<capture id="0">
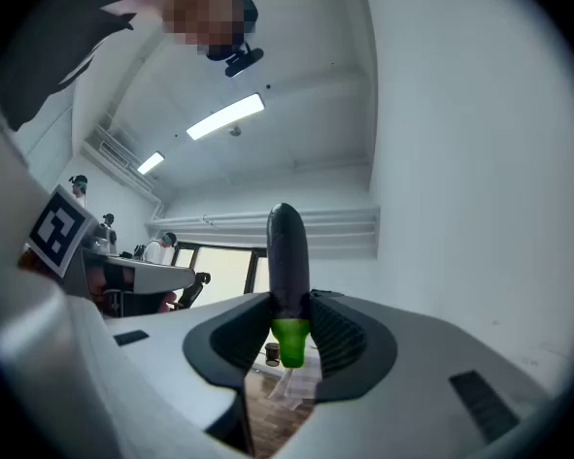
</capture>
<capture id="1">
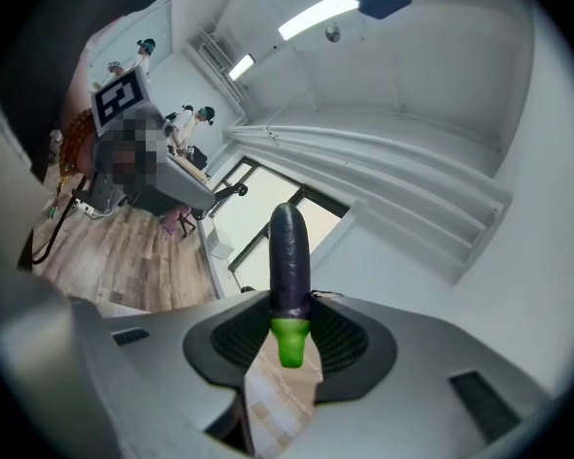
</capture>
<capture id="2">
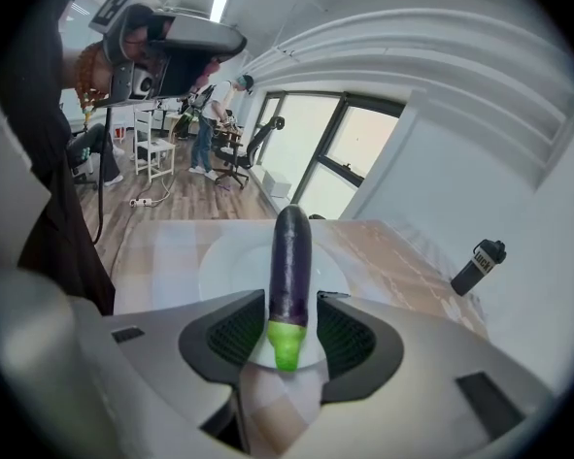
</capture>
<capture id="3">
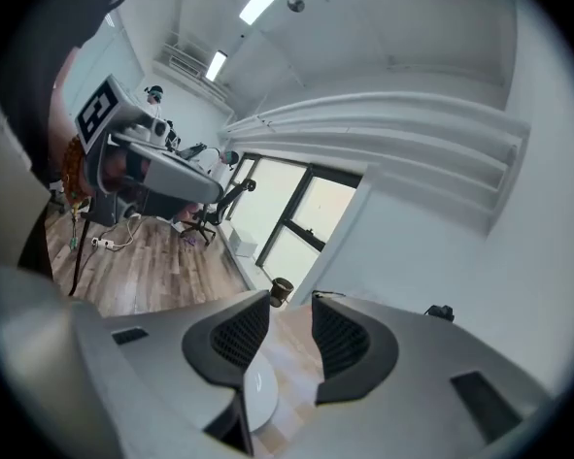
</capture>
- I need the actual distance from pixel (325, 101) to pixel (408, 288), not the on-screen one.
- 5.1 feet
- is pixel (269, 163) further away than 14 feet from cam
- no
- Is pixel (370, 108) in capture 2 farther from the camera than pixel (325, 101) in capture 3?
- yes
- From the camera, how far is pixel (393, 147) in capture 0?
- 2.7 feet
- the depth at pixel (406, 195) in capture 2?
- 2.8 feet
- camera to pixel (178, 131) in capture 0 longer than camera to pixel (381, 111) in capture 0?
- yes
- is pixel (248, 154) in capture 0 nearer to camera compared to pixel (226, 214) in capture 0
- no
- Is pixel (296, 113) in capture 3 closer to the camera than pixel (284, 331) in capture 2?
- no
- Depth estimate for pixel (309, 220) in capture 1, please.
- 6.2 feet
